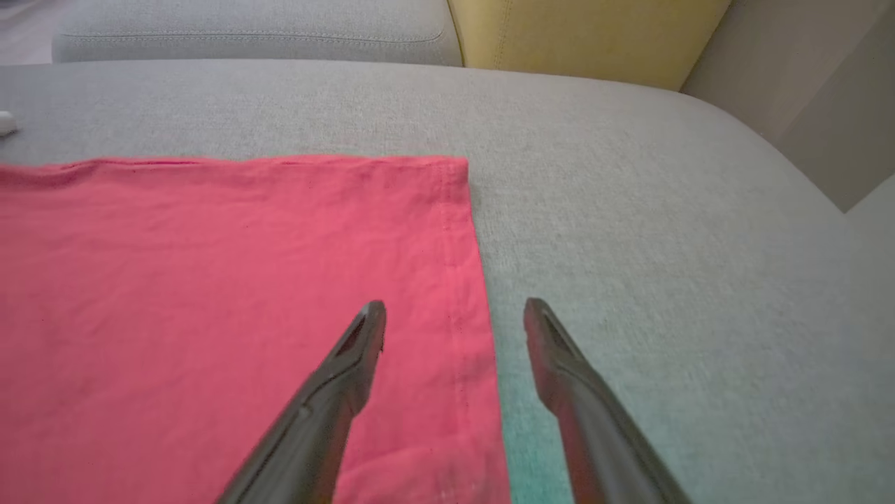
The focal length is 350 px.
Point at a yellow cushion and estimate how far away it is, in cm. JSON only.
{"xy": [632, 40], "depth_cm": 42.7}
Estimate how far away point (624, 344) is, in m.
0.16
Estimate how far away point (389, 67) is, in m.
0.31
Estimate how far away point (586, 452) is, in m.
0.06
